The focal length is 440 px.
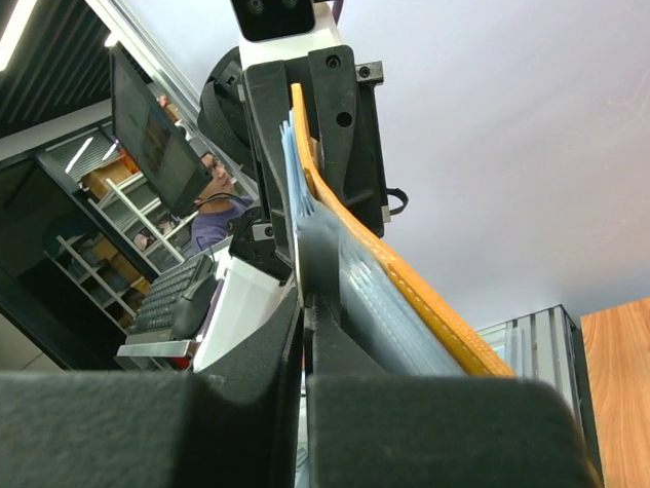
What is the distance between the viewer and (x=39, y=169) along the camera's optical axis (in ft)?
14.286

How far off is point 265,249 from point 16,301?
4.212m

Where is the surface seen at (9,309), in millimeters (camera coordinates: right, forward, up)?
(-2593, 3607, -541)

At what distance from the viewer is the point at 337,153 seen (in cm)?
20.3

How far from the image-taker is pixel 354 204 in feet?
0.752

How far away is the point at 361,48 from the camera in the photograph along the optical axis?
59.1 centimetres

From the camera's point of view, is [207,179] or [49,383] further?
[207,179]

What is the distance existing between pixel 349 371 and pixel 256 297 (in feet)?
1.029

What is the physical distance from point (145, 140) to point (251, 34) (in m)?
0.522

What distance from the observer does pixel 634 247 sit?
593 mm

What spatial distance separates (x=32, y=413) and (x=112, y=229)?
15.255 ft

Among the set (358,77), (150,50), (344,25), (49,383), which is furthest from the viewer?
(150,50)

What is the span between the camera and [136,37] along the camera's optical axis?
675mm

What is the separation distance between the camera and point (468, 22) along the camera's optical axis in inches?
20.85

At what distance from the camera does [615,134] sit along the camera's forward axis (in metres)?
0.533

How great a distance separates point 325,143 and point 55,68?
4.420 m

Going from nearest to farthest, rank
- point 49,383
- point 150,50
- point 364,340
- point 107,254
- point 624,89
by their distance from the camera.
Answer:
point 49,383, point 364,340, point 624,89, point 150,50, point 107,254

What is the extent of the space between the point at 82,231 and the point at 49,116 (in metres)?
1.151

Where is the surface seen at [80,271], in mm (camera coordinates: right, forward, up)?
(-2419, 4354, -275)

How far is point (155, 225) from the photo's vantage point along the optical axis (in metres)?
4.251

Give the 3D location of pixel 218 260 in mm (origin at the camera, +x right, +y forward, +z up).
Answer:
(-165, 686, -25)

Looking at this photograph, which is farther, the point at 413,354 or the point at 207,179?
the point at 207,179
